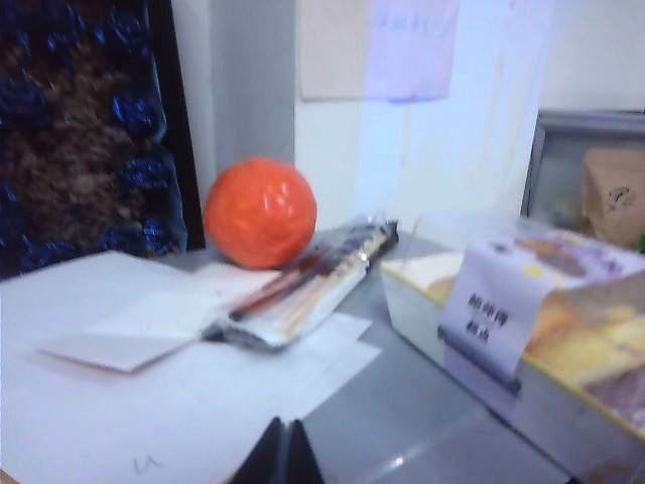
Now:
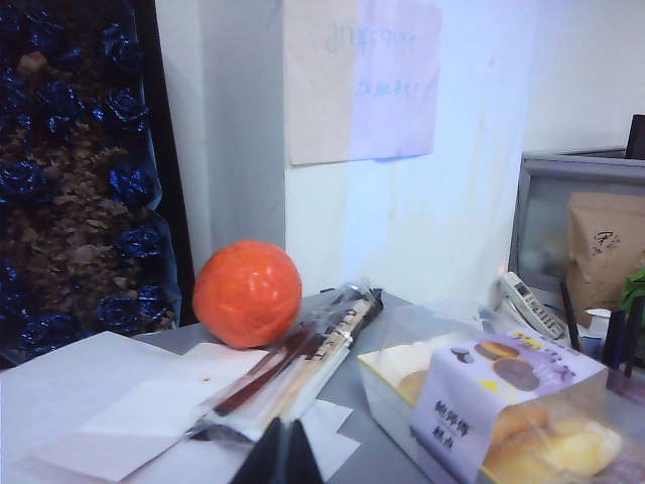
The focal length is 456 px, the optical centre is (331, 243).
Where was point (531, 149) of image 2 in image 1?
[548, 106]
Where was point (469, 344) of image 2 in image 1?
[506, 238]
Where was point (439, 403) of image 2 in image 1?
[474, 297]
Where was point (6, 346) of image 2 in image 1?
[6, 273]
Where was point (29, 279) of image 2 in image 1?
[30, 206]
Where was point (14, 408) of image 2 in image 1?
[16, 312]
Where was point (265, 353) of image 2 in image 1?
[279, 272]
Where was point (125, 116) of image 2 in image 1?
[128, 37]
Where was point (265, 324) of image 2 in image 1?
[280, 242]
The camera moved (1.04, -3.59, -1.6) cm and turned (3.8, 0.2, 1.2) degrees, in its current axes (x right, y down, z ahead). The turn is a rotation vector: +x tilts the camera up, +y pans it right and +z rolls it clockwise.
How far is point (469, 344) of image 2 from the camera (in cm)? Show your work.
In image 1: (506, 238)
Lens distortion: small
Corrected for the turn = (506, 238) rotated by (-3.8, -0.2, -1.2) degrees = (505, 265)
Parallax in y = 265 − 344 = -79 px
Pixels from centre = 265 − 243 = 22 px
Depth = (focal length × move down − pixels from centre × move ahead) ÷ parallax = (456 × (-3.59) − 22 × (-1.6)) ÷ (-79) = (-1637.04 − (-35.2)) ÷ (-79) = -1601.84 ÷ (-79) = 20.3 cm
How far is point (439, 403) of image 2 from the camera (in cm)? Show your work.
In image 1: (474, 297)
Lens distortion: small
Corrected for the turn = (474, 297) rotated by (-3.8, -0.2, -1.2) degrees = (475, 325)
Parallax in y = 325 − 403 = -78 px
Pixels from centre = 325 − 243 = 82 px
Depth = (focal length × move down − pixels from centre × move ahead) ÷ parallax = (456 × (-3.59) − 82 × (-1.6)) ÷ (-78) = (-1637.04 − (-131.2)) ÷ (-78) = -1505.84 ÷ (-78) = 19.3 cm
